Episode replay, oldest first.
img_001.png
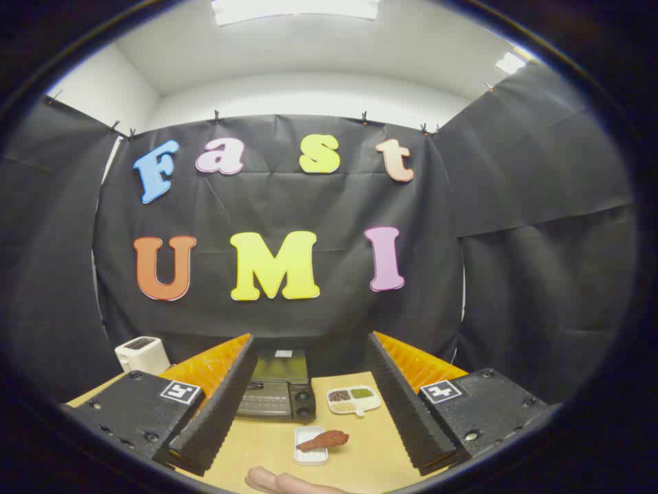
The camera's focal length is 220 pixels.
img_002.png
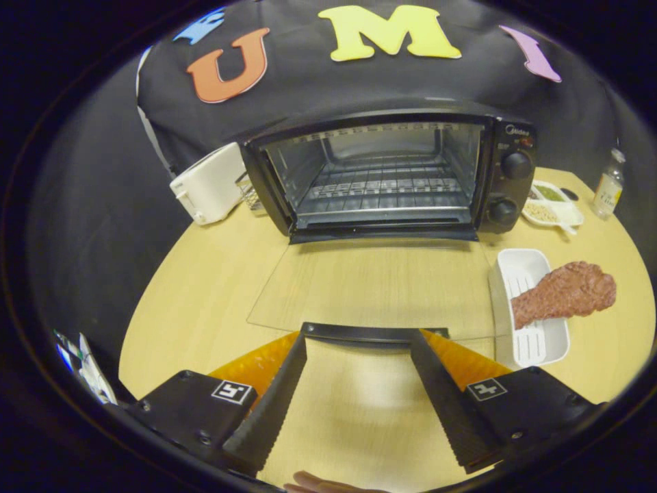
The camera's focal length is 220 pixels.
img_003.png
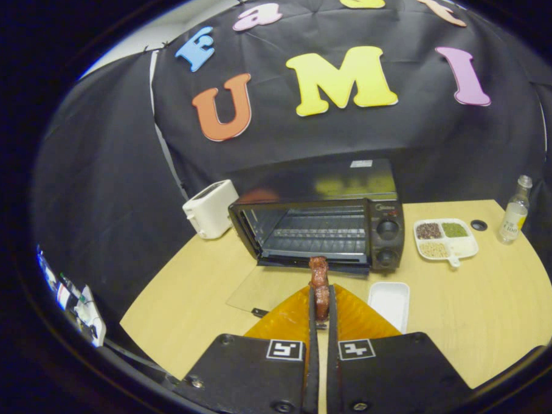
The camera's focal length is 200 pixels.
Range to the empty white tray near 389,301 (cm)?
25.9 cm.

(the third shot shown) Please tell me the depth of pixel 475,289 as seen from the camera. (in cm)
18.4 cm.

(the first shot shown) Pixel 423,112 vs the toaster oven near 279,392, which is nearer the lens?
The toaster oven near 279,392.

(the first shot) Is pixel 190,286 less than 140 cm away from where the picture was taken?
Yes.

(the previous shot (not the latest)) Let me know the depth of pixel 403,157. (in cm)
41.6 cm.

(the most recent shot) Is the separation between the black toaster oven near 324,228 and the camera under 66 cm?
Yes.

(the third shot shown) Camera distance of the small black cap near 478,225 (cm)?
30.6 cm.

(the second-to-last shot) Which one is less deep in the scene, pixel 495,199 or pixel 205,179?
Pixel 495,199.

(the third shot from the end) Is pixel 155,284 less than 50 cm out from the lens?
No.

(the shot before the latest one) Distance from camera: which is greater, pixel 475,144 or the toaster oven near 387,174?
The toaster oven near 387,174.

